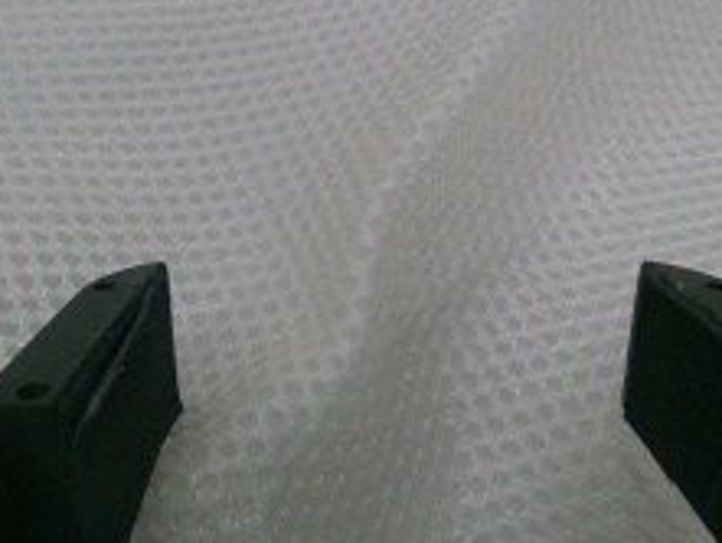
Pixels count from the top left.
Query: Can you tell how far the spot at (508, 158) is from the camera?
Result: Around 162 mm
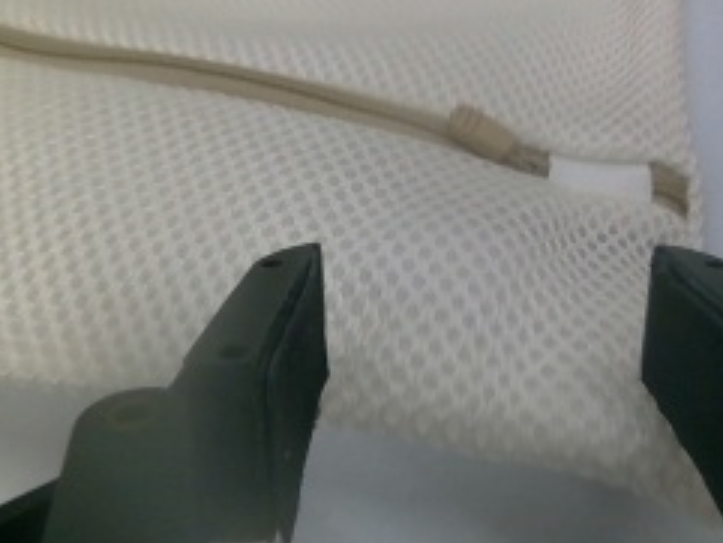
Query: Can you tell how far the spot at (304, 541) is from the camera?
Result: Around 151 mm
